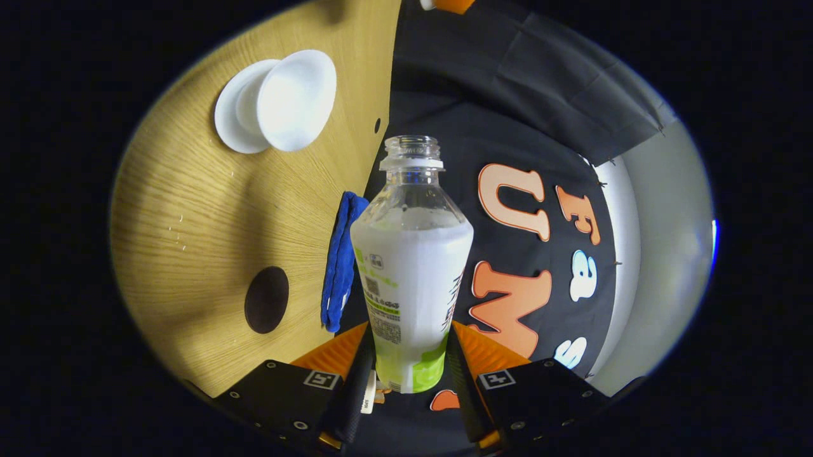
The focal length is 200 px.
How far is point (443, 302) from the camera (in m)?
0.095
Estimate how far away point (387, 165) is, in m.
0.091
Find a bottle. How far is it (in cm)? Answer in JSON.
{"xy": [412, 266], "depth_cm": 8.2}
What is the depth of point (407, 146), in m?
0.088
